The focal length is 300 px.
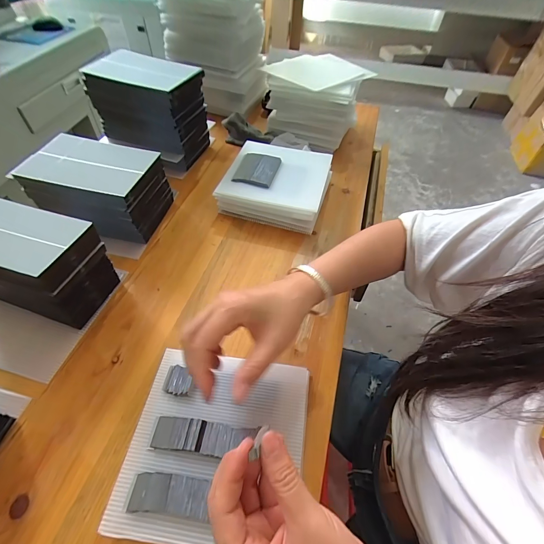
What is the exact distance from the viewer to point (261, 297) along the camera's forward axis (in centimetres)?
27.0

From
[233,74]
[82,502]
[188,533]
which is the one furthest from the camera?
[233,74]

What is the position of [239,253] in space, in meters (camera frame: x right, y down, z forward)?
(-0.049, -0.028, 0.456)

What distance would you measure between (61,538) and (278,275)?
1.109 feet

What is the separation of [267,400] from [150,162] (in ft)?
1.161

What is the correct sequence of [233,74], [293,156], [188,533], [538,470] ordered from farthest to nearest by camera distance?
[233,74]
[293,156]
[188,533]
[538,470]

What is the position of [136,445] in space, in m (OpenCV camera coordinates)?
(-0.127, 0.162, 0.282)

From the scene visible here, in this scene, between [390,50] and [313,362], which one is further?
[390,50]

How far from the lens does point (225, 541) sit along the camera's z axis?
176mm

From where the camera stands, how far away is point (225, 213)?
50.6 centimetres

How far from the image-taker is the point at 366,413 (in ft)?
1.795

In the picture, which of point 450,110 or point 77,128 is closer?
point 77,128

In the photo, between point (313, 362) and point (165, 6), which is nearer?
point (313, 362)

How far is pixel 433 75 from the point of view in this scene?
189.0 cm

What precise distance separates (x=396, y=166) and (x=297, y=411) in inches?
67.90

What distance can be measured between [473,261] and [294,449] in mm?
264

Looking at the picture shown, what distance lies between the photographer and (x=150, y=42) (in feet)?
5.724

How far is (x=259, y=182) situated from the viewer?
47.6cm

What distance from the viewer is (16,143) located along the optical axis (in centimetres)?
100.8

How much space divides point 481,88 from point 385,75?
0.730 metres

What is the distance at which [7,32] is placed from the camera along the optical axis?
1.069 m

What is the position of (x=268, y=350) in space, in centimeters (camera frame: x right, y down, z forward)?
(-0.3, 6.5, 24.8)

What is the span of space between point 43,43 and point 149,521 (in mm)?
1536
